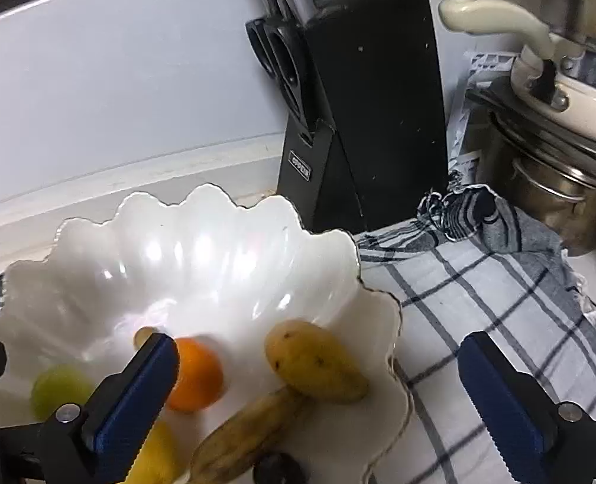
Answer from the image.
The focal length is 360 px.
- From where this photo was taken, how far away is the dark plum near (277, 473) (inches)?
- Close to 6.4in.
- Give the depth of the white scalloped bowl near (194, 251) relative to the camera. Report lengths in inches.
- The white scalloped bowl near (194, 251) sits about 11.2in away.
- Does the green apple near (58, 390) fall at a range of less than 10in from the camera?
- Yes.
- Hey, which is nearer the camera, the lemon near (147, 470) or the spot at (82, 116)?
- It's the lemon near (147, 470).
- How far does the camera sit from the mango near (313, 363) (inches)?
- I'd say 7.2in.
- How far away does the black knife block near (360, 103) sit from the point where this was shot (inches)?
- Estimated at 9.9in.
- Need to know if the spot at (486, 190) is further from the camera than the banana near (248, 440).
- Yes.
